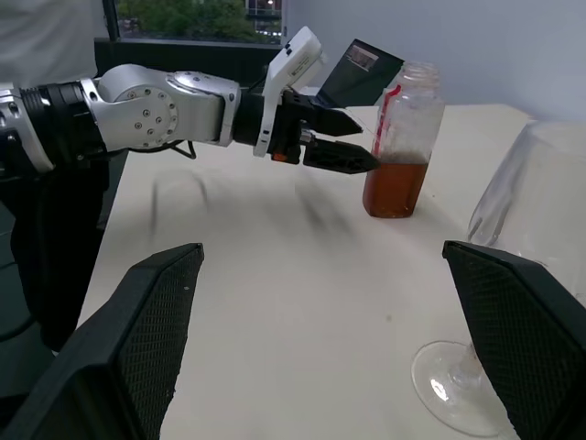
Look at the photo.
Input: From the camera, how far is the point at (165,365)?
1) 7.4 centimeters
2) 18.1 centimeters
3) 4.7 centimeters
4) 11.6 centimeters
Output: 1) 7.4 centimeters
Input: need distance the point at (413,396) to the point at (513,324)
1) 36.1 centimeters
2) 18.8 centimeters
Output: 2) 18.8 centimeters
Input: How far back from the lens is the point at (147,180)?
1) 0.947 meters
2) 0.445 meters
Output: 2) 0.445 meters
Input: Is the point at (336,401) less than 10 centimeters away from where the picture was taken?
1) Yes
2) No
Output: 2) No
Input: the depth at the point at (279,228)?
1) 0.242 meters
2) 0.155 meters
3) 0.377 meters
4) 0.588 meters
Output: 3) 0.377 meters
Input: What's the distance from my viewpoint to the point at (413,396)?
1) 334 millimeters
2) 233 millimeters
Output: 2) 233 millimeters
